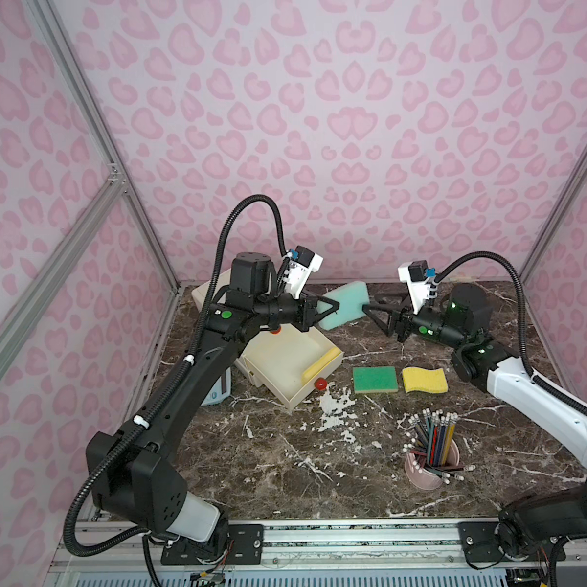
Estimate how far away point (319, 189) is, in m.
1.026
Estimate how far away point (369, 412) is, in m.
0.938
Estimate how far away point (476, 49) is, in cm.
78.2
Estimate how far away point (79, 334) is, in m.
0.838
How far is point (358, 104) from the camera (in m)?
0.863
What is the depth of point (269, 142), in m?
0.929
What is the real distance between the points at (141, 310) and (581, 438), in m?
1.105
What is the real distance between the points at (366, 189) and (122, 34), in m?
0.635
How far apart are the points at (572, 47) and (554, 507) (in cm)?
90.3
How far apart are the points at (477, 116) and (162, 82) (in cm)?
73.2
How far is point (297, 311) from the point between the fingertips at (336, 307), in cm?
10.3
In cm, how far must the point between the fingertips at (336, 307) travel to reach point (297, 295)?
10.8
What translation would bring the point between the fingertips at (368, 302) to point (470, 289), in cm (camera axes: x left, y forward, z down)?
-15.9, -12.7, -1.8
